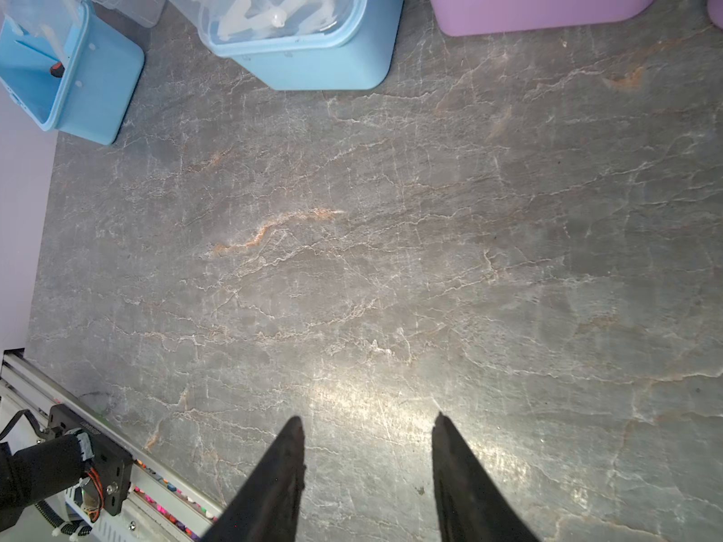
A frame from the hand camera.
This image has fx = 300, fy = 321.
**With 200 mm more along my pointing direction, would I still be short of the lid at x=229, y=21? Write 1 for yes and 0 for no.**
1

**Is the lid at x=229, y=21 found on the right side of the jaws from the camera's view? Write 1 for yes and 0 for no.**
0

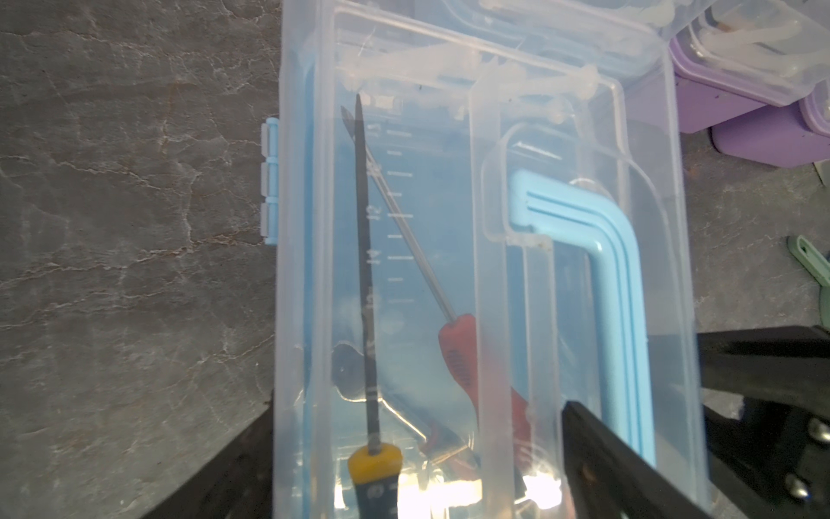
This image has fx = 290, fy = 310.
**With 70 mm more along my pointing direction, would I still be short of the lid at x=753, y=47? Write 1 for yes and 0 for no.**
1

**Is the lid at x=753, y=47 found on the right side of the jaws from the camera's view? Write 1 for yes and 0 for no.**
1

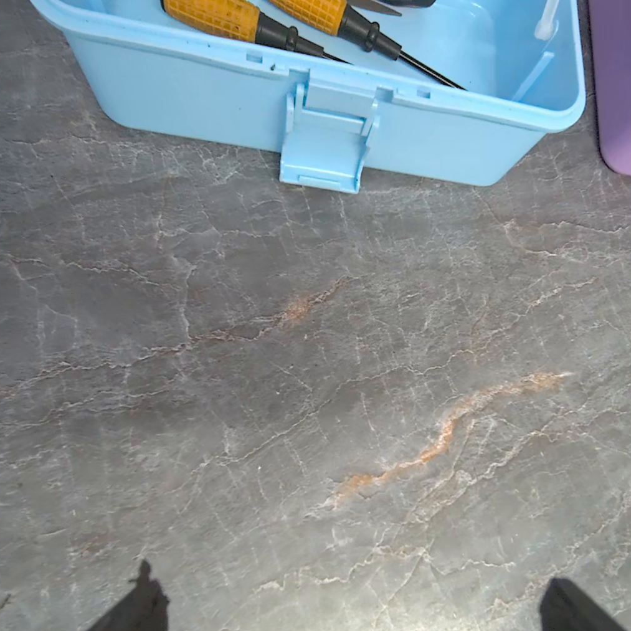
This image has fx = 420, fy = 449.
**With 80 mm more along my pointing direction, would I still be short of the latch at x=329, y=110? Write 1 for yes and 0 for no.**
1

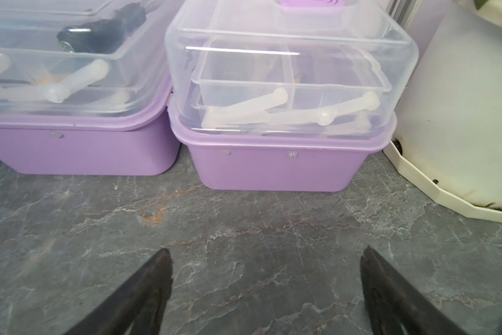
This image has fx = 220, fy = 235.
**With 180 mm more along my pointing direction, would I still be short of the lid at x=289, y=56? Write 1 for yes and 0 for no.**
0

